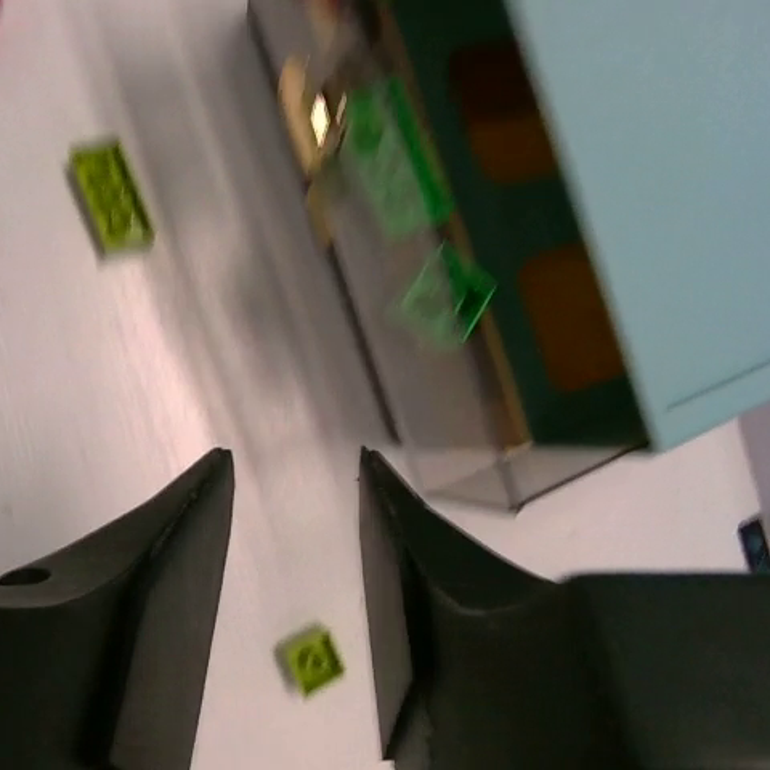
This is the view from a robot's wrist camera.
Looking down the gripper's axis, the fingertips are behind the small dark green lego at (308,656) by forty-two millimetres.
